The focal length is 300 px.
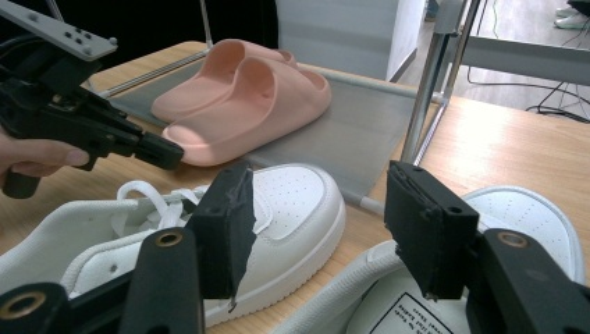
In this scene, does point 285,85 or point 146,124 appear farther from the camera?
point 146,124

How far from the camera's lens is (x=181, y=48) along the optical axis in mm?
669

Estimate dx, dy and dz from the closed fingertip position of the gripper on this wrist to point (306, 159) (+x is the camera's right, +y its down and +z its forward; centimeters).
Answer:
(0.6, -1.5, 23.7)

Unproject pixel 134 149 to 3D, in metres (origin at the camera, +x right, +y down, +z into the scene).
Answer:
(-0.146, -0.015, 0.275)

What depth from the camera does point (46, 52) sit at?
21.5 cm

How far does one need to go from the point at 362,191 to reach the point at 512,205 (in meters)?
0.128

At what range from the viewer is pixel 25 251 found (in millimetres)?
163

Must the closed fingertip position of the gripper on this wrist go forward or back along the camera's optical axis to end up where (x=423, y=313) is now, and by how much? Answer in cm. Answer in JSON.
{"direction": "forward", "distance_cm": 4.0}

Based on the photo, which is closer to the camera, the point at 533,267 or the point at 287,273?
the point at 533,267

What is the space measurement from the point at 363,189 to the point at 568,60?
5.252ft

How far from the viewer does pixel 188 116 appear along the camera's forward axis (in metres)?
0.378

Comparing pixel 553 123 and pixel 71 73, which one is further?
pixel 553 123

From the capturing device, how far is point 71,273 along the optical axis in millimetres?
124

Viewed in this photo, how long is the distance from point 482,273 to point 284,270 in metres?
0.156

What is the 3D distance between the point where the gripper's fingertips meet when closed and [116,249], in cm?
9.8

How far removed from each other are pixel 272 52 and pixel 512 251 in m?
0.452

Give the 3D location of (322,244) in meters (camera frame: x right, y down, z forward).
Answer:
(0.021, 0.058, 0.226)

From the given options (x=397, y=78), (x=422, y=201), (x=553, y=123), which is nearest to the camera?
(x=422, y=201)

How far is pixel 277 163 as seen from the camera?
34.3 cm

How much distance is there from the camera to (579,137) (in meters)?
0.380

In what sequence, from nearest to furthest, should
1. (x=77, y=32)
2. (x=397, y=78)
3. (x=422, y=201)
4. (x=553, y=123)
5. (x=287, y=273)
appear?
(x=422, y=201)
(x=287, y=273)
(x=77, y=32)
(x=553, y=123)
(x=397, y=78)

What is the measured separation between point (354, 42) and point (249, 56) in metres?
1.483

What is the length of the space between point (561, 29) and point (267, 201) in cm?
357.5

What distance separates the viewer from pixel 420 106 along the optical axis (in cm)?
20.6

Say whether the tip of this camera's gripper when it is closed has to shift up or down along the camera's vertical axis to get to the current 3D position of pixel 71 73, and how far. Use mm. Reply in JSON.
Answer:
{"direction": "up", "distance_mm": 77}

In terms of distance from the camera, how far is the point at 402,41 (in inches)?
72.98

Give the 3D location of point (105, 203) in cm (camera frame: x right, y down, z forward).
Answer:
(-10.6, 2.1, 16.8)
